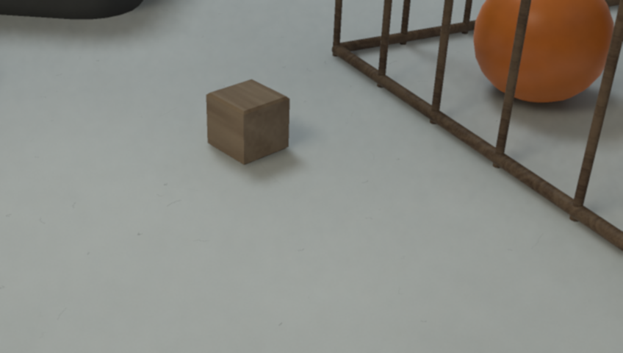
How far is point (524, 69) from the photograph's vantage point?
0.395 metres

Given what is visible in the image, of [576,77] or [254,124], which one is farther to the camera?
[576,77]

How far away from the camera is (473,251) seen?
0.307 meters

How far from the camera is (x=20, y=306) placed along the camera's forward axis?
0.886 ft

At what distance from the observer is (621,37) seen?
289 millimetres

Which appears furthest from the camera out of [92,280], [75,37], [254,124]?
[75,37]

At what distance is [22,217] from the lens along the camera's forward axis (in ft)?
1.036

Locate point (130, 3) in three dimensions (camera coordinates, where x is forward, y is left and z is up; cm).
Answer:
(52.3, 11.6, 11.1)

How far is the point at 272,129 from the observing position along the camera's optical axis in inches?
14.16

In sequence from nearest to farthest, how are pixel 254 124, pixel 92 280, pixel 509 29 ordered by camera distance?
pixel 92 280 → pixel 254 124 → pixel 509 29

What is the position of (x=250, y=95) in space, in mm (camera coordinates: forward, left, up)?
(358, 27, 35)

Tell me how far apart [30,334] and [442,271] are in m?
0.143

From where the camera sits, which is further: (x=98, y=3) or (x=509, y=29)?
(x=98, y=3)

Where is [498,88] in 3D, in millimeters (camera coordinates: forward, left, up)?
(422, -97, 45)

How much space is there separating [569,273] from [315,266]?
9.3cm

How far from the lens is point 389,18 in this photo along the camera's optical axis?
0.417 m

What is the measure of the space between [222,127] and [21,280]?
0.114m

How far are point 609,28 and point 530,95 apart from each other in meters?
0.049

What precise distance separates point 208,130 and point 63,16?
19.4 cm

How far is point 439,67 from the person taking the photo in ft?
1.261

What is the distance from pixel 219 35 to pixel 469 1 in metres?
0.155

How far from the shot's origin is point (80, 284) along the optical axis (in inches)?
11.08
